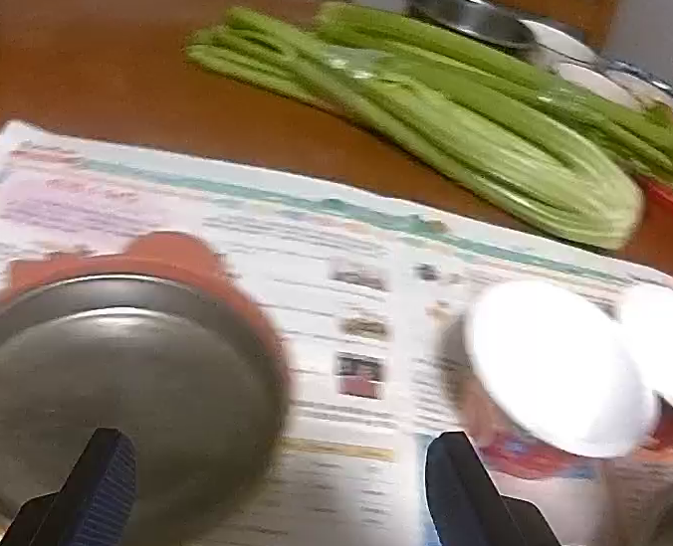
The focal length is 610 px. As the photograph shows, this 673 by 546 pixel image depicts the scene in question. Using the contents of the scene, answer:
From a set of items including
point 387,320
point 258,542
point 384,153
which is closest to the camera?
point 258,542

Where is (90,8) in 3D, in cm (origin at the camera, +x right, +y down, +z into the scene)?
(-25.5, -28.2, 56.8)

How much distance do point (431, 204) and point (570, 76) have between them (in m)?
0.30

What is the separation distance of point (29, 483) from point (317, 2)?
67.5 cm

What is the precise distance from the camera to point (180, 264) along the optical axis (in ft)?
0.93

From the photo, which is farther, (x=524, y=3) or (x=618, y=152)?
(x=524, y=3)

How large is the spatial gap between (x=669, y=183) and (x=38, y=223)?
0.49 m

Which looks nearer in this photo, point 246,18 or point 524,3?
point 246,18

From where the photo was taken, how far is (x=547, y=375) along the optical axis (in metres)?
0.32

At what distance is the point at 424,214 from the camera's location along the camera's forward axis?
16.90 inches

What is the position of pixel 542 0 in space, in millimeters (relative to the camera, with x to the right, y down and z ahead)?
(472, -612, 1237)

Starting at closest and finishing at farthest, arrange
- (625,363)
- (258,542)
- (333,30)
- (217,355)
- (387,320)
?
(258,542) < (217,355) < (625,363) < (387,320) < (333,30)

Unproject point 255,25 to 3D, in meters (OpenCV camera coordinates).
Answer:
(-0.068, -0.218, 0.505)

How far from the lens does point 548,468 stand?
0.904 ft

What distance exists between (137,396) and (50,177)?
0.623ft

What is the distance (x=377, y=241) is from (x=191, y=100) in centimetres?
20.0

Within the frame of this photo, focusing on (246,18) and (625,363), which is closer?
(625,363)

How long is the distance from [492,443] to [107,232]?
24.0cm

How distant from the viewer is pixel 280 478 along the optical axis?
0.841 feet

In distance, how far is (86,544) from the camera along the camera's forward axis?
0.08 meters

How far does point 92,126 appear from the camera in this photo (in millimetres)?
412

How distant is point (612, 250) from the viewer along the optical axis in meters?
0.47

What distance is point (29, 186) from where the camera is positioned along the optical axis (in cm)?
34.9
